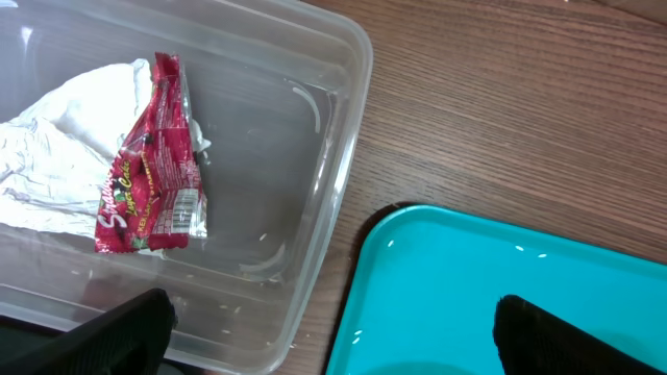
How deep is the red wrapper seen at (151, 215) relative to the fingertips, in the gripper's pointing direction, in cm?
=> 12.7 cm
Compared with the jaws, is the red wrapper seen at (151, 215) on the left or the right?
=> Left
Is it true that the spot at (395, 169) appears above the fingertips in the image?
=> Yes
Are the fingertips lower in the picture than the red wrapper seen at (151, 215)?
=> Yes
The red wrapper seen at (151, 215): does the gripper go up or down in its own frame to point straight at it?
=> Down
